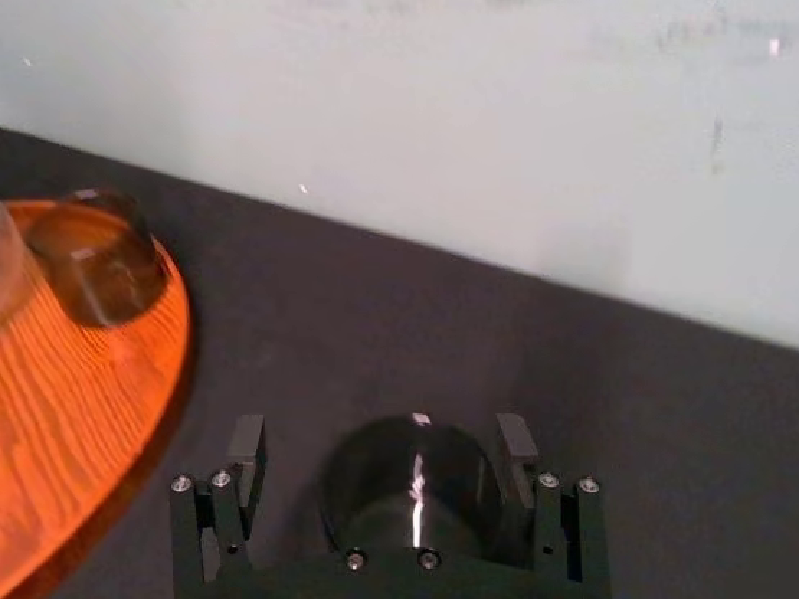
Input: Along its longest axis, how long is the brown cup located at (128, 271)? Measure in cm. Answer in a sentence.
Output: I make the brown cup located at (128, 271) about 8.7 cm.
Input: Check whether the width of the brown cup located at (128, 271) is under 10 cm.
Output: yes
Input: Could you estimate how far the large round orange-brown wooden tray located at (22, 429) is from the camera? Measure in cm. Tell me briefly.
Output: Estimated at 29.2 cm.
